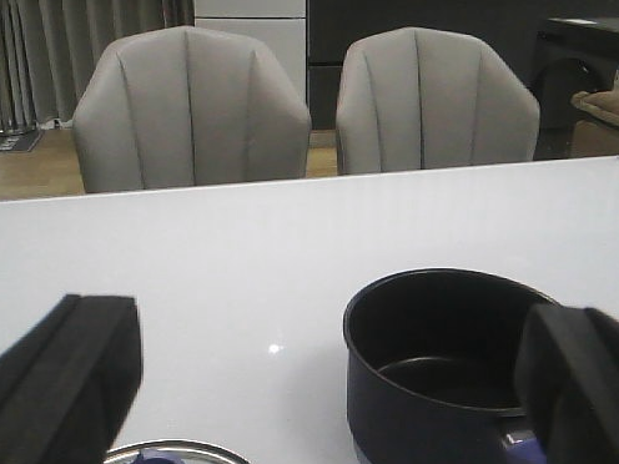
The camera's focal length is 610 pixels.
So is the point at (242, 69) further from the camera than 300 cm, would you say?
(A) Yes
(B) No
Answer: B
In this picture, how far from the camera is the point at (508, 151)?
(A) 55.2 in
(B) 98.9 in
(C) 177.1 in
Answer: A
